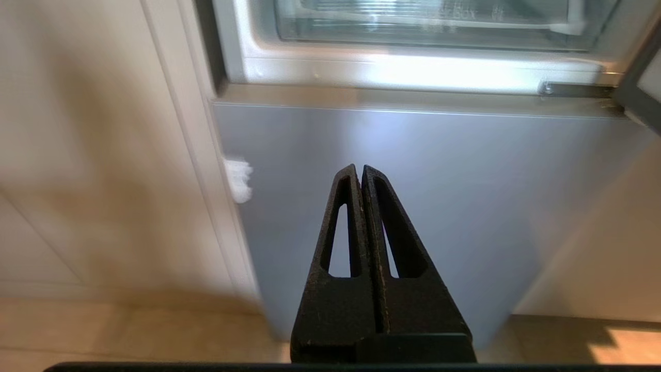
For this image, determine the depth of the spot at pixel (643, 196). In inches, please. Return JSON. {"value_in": 23.2}
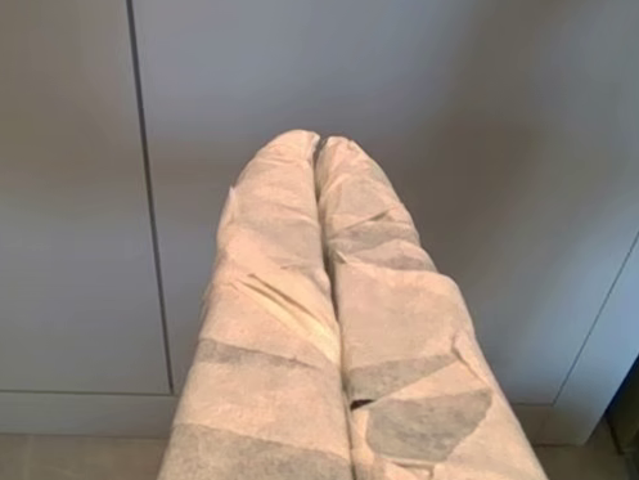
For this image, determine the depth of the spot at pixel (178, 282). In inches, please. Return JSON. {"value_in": 33.4}
